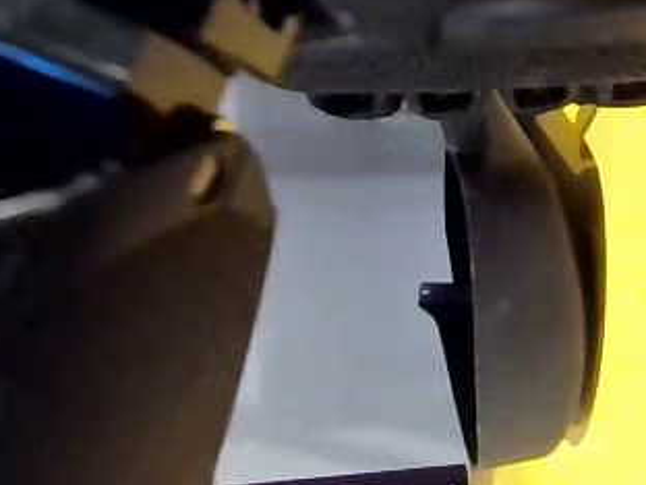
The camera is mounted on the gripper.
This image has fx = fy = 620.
Input: Figure out whether the point at column 324, row 94 or the point at column 203, row 220 is nearer the camera.
Output: It's the point at column 203, row 220.
Input: Estimate the camera's range to the point at column 266, row 268.
Output: It's about 0.073m away.
Input: Please compute the straight-line distance between the point at column 340, row 88 and the point at column 150, row 407.
Output: It comes to 0.043m.
Input: How far away from the viewer does the point at column 340, row 88 sit?
Output: Roughly 0.080m from the viewpoint.
Input: Please estimate how far the point at column 203, row 220 lies from the point at column 266, row 268.
Output: Roughly 0.016m in a straight line.
